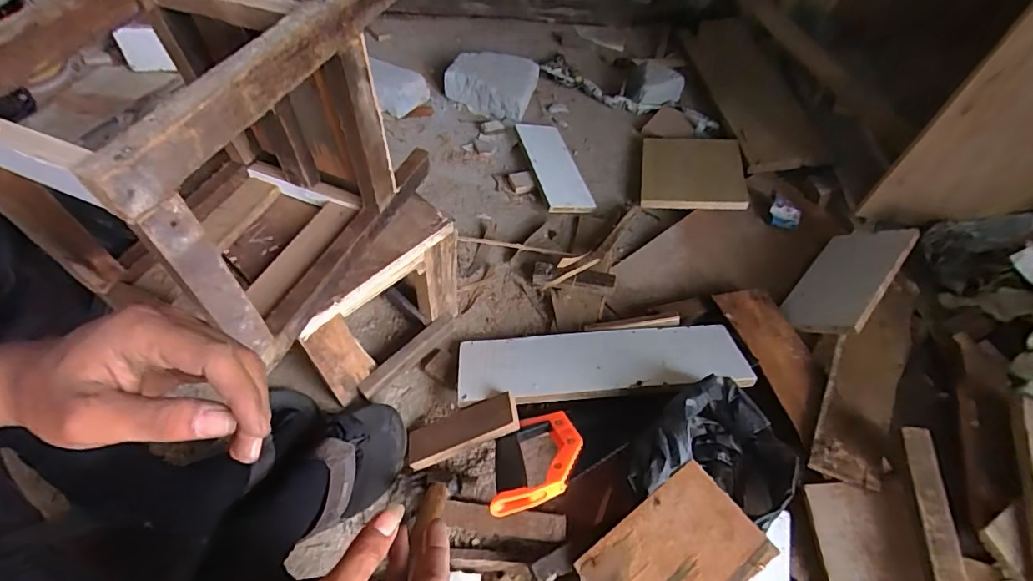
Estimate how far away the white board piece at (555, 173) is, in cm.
100.7
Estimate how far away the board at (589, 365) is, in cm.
69.9
